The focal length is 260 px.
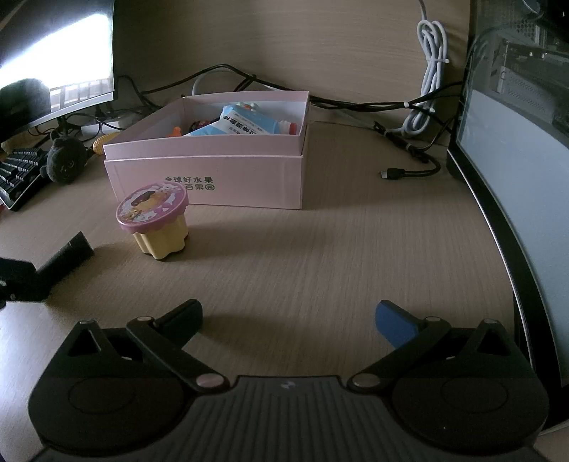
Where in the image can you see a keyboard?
(18,176)

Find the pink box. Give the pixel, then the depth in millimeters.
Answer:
(206,180), 217 millimeters

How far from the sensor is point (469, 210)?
0.798 feet

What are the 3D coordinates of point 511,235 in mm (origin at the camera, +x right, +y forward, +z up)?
(169, 150, 5)

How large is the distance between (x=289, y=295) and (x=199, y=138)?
0.462ft

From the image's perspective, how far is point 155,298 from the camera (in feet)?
0.527

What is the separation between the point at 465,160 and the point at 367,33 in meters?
0.242

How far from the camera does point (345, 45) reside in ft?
1.055

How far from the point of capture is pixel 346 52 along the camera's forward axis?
0.329 m

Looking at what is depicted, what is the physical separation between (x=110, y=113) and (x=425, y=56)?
2.095 ft

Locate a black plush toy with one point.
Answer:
(66, 160)

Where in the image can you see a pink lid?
[155, 219]

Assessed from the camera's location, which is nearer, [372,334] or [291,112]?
[372,334]

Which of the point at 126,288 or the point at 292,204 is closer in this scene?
the point at 126,288

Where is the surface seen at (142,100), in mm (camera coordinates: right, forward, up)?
(-322, 452, 310)

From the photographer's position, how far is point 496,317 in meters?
0.145

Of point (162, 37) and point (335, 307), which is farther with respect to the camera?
point (162, 37)

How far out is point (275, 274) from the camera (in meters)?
0.180

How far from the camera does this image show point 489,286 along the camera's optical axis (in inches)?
6.57

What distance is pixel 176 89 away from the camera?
426 millimetres

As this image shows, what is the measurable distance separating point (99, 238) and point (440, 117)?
1.553ft
